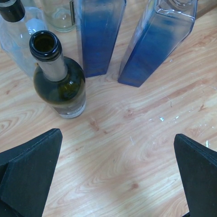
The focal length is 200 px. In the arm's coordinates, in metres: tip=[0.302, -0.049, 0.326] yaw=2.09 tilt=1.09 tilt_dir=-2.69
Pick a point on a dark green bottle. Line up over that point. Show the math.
Dark green bottle: at (59, 83)
Going straight down, the gripper lands at: (100, 147)
Offset right in the picture ≈ -0.064 m
Offset up in the picture ≈ 0.073 m
Picture right, in the arm's axes = (cos(yaw), sin(yaw)) = (cos(2.09), sin(2.09)) = (-0.496, 0.868)
Picture up, in the arm's axes = (-sin(yaw), cos(yaw)) = (-0.868, -0.496)
Move = offset right × picture right + offset up × picture up = -0.064 × (-0.496, 0.868) + 0.073 × (-0.868, -0.496) = (-0.032, -0.092) m
Goal = tip + move = (0.302, -0.049) + (-0.032, -0.092) = (0.270, -0.141) m
Length of the move = √((-0.032)² + (-0.092)²) = 0.097 m
Lined up before the move (within 0.02 m)? 0.097 ≥ 0.02, so no
